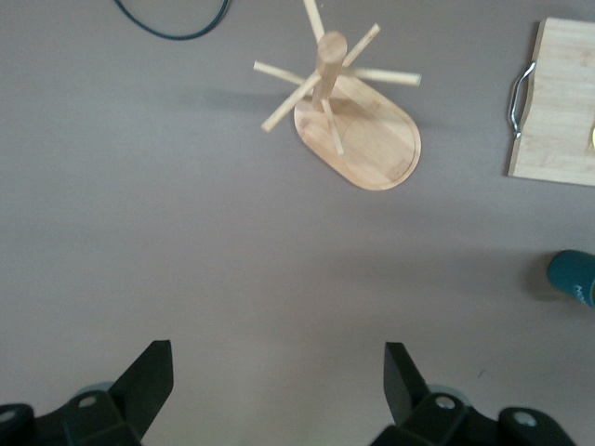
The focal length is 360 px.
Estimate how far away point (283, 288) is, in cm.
62.7
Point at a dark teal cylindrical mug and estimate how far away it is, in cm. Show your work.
Position in the image: (571, 271)
Edges: (571, 250), (571, 295)
Size in the image = 295 − 250 = 45 px
Physical size ≈ 7.7 cm
Depth = focal length × physical size ÷ size in the image = 360 × 7.7 ÷ 45 = 61.6 cm
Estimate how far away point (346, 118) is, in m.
0.57
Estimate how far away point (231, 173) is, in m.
0.59
